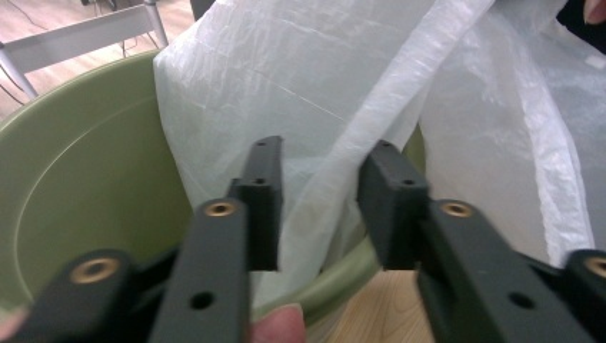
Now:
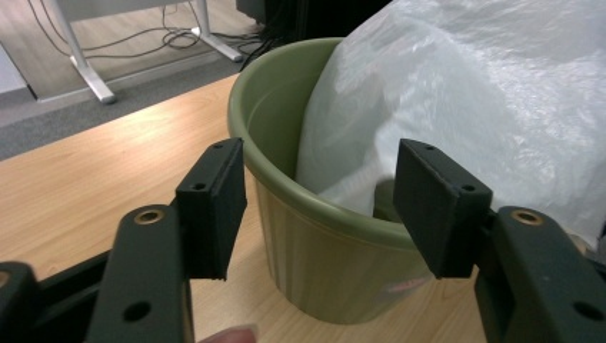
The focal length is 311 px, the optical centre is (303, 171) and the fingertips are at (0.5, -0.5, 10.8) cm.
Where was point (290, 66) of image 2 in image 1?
[114, 92]
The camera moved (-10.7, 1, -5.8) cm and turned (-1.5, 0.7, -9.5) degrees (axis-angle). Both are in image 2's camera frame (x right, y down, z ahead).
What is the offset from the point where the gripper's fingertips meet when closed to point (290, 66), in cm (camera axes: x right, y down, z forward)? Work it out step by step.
Same point in image 1: (114, 92)
Lens distortion: small
Without the rotation = (114, 92) rotated by (1.5, -0.7, 9.5) degrees = (124, 52)
Parallax in x = 124 - 290 = -166 px
Pixels from centre = 124 - 303 = -179 px
Depth = (focal length * move right - pixels from centre * move ahead) / parallax = (311 * (-10.7) - (-179) * (-5.8)) / (-166) = (-3327.7 - 1038.2) / (-166) = -4365.9 / (-166) = 26.3 cm
Right of the camera = (x - centre x) * depth / focal length = (290 - 303) * 26.3 / 311 = -1.1 cm
Down from the camera = (y - centre y) * depth / focal length = (66 - 171) * 26.3 / 311 = -8.9 cm
From the fingertips = (right, down, depth) - fingertips = (-1.1, -8.9, 26.3) - (0.5, -0.5, 10.8) = (-1.6, -8.4, 15.5) cm
Would the fingertips close on that exact spot? no
